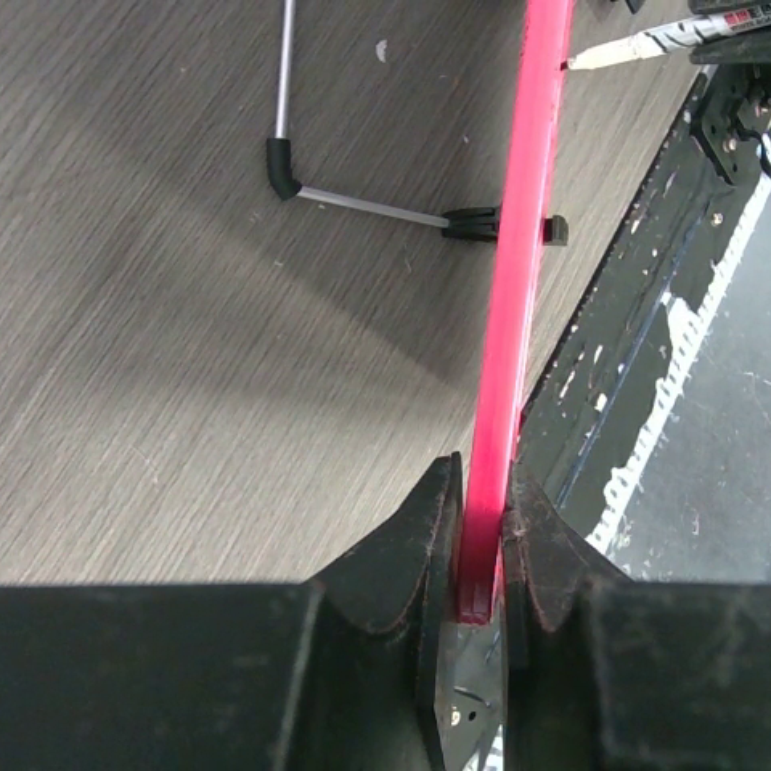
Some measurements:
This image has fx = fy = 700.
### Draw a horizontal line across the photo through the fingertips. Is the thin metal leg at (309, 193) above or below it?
above

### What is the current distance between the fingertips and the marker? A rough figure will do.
203 mm

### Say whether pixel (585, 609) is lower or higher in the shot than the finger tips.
lower

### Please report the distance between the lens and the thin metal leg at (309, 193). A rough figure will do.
316 mm

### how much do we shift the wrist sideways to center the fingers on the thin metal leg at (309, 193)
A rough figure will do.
78 mm left

